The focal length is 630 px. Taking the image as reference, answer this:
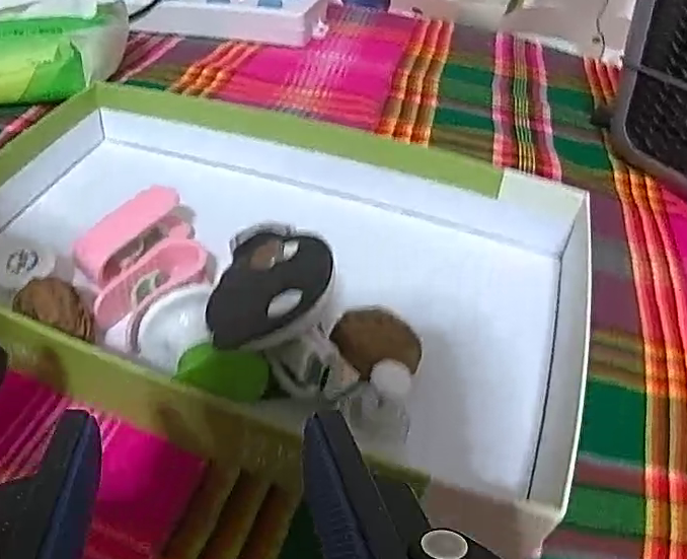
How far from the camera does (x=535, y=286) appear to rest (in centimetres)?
25.3

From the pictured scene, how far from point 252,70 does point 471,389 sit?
0.869 feet

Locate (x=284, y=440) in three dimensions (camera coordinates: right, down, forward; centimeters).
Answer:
(-1.5, 4.2, 15.9)

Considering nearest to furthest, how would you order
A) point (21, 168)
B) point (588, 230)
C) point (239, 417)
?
point (239, 417) < point (588, 230) < point (21, 168)

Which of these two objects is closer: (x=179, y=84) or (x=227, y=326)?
(x=227, y=326)

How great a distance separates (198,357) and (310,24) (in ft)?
1.08

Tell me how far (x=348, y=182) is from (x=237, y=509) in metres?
0.16

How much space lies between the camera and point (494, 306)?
0.24 m

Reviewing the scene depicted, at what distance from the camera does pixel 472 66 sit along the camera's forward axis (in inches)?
16.98

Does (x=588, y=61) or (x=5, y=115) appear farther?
(x=588, y=61)

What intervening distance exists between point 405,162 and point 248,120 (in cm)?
7.3

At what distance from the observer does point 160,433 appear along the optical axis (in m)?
0.18

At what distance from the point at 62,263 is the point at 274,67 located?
0.22 metres

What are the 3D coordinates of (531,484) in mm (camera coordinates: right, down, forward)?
(62, 64, 186)

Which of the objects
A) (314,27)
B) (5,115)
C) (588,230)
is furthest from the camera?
(314,27)

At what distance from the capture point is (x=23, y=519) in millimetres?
76

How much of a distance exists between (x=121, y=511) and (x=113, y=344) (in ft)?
0.21

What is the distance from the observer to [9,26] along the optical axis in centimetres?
33.6

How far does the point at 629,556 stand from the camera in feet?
0.56

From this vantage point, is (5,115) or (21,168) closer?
(21,168)

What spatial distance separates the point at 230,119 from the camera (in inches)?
10.88

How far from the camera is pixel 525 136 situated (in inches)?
14.04

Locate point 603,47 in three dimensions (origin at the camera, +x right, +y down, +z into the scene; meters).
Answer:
(0.230, -0.189, 0.472)
